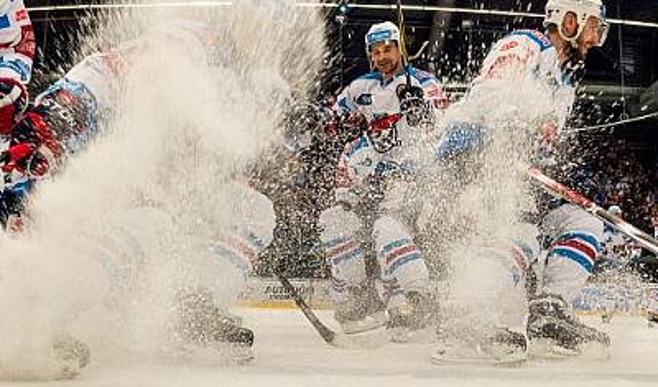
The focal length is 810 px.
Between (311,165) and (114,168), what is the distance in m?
3.91

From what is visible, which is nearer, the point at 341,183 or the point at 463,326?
the point at 463,326

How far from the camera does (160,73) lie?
2.53 metres

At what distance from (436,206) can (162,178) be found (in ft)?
6.85

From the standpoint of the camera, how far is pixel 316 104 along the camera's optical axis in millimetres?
5360

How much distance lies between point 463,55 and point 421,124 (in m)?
15.2

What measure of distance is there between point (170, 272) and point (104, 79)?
65 centimetres

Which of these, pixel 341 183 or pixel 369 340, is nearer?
pixel 369 340

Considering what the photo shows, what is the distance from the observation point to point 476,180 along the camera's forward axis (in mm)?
3652

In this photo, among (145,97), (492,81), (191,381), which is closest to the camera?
(191,381)

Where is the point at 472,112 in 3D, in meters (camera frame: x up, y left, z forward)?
(0.34, -0.60, 3.40)

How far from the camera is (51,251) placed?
2090mm

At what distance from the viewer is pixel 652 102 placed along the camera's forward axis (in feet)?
57.4

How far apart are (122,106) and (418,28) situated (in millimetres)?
15826

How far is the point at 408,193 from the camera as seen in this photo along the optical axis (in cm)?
450

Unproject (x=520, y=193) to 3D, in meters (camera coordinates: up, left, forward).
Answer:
(0.00, -0.84, 3.55)

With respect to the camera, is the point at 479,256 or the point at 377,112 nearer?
the point at 479,256

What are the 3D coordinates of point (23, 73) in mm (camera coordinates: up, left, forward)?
(489, 1243, 3325)

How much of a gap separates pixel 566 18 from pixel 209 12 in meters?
1.68

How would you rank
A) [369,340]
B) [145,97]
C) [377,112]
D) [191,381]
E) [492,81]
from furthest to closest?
1. [377,112]
2. [369,340]
3. [492,81]
4. [145,97]
5. [191,381]

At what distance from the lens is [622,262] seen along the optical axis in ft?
33.3

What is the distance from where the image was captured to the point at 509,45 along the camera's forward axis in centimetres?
331

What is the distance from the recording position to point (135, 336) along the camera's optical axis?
2644 millimetres
